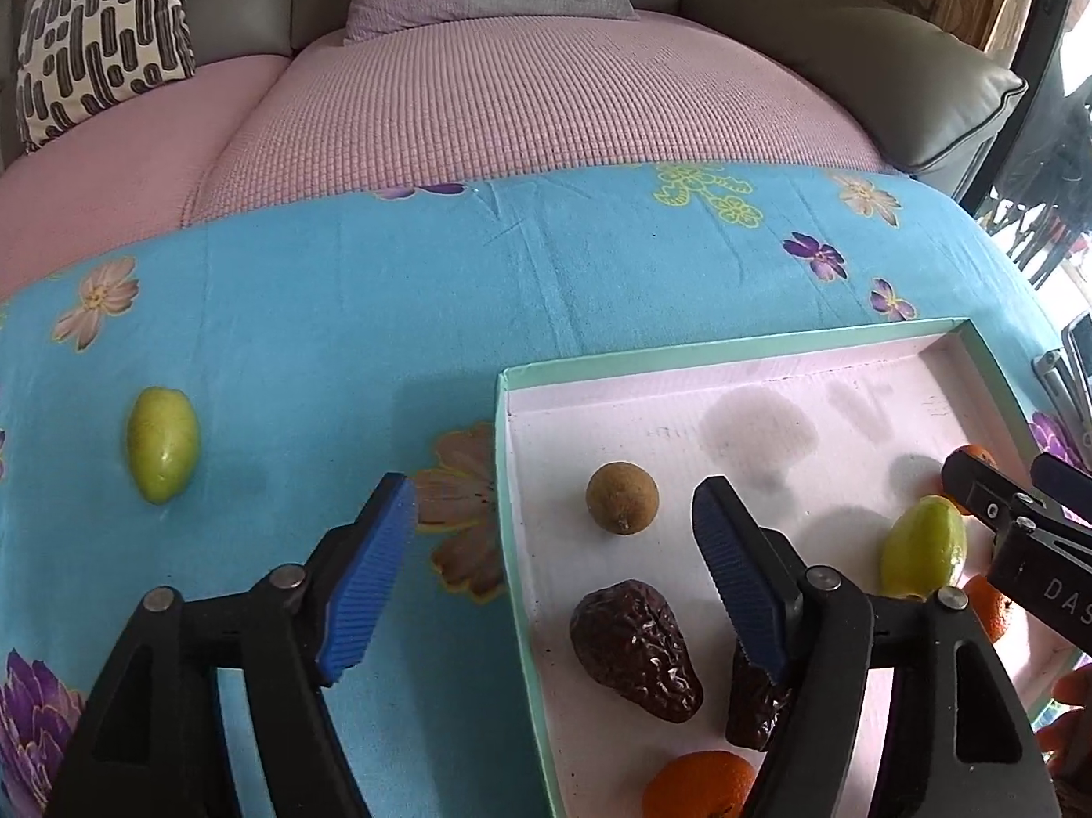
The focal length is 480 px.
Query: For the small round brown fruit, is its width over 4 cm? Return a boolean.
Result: False
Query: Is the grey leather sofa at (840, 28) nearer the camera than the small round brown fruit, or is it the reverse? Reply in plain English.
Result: The small round brown fruit is closest.
